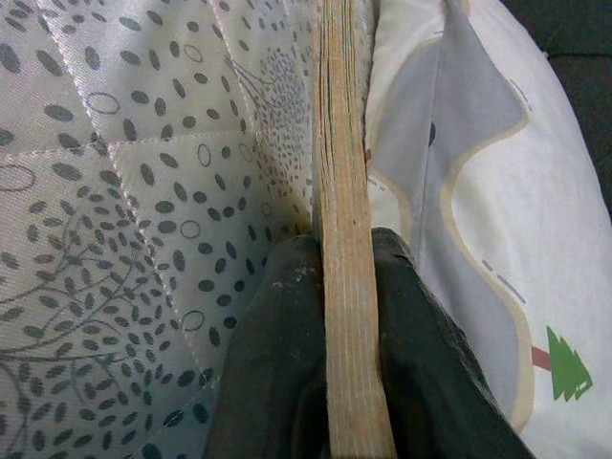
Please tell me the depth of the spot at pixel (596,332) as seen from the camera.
Approx. 225 mm
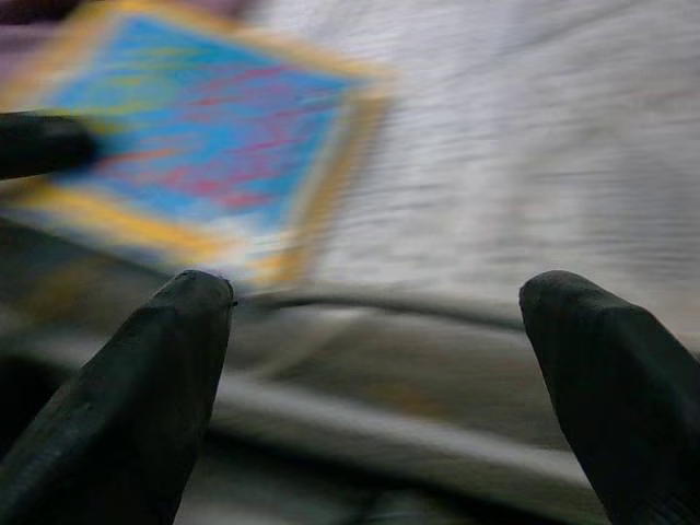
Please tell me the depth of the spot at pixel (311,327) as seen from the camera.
Approx. 209 mm
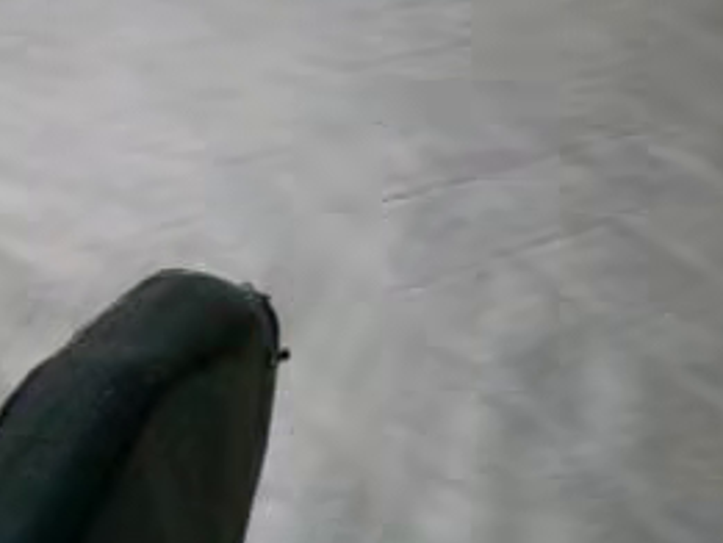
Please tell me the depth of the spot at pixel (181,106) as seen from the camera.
Approx. 890 mm
